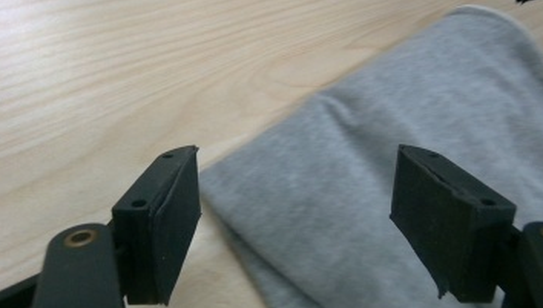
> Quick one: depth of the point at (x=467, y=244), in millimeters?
~69 millimeters.
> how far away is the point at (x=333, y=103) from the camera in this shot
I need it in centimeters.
~18.9 centimeters.
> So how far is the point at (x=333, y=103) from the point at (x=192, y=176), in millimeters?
~118 millimeters.
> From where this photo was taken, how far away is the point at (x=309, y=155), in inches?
~6.6 inches.
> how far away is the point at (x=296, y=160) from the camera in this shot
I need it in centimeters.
~16.6 centimeters.
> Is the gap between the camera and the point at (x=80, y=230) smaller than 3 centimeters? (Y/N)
N.
